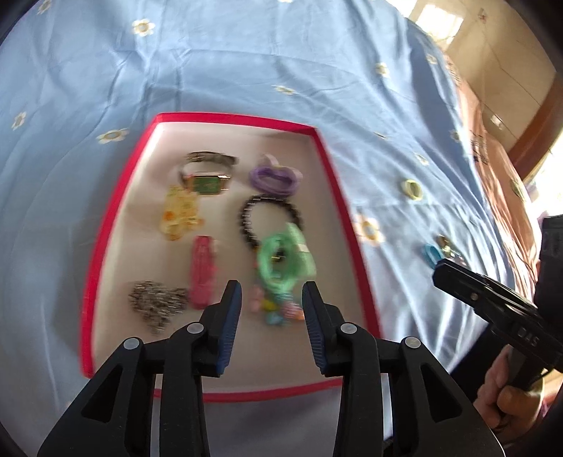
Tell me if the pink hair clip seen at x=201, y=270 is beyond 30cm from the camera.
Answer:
No
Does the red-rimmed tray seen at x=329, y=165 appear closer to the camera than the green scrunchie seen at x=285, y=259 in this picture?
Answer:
No
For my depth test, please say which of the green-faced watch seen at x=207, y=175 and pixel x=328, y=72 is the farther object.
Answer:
pixel x=328, y=72
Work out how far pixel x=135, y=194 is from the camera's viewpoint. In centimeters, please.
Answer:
Maybe 17.8cm.
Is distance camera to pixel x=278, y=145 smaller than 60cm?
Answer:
Yes
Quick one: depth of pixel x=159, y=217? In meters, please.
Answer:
About 0.175m from the camera.
